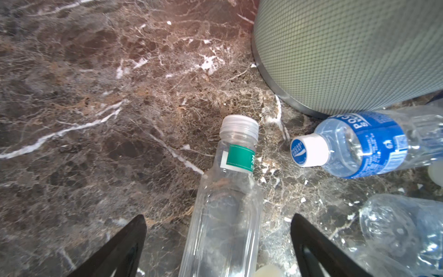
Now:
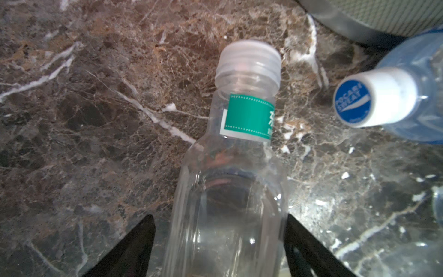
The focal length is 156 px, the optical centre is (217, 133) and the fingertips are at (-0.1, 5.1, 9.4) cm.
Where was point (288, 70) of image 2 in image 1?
[264, 127]
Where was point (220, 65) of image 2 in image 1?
[223, 126]
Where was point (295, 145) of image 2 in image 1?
[269, 177]
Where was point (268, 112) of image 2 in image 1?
[251, 156]
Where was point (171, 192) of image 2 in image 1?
[182, 209]
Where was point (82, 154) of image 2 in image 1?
[117, 178]
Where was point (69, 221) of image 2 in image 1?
[99, 231]
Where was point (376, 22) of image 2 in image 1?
[311, 106]
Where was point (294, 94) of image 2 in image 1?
[268, 143]
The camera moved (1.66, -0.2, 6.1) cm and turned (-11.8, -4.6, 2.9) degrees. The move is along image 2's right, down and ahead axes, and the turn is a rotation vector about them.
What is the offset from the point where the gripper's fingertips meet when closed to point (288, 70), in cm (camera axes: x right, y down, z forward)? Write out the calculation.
Same point in image 1: (264, 127)
Lens distortion: small, but non-square pixels can throw off triangulation
Depth ≈ 13.0 cm
Right of the camera ≈ 6.0 cm
Down from the camera ≈ -4.9 cm
Offset = (right, down, depth) − fingertips = (6.0, -4.9, 13.0) − (-0.1, 5.1, 9.4) = (6.1, -10.0, 3.6) cm
Between the fingers? no
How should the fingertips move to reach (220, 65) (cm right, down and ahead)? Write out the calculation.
Same point in image 1: (223, 126)
Lens distortion: small, but non-square pixels can throw off triangulation
Depth ≈ 9.6 cm
Right of the camera ≈ 0.2 cm
Down from the camera ≈ -3.9 cm
Offset = (right, down, depth) − fingertips = (0.2, -3.9, 9.6) − (-0.1, 5.1, 9.4) = (0.3, -9.0, 0.2) cm
Between the fingers? no
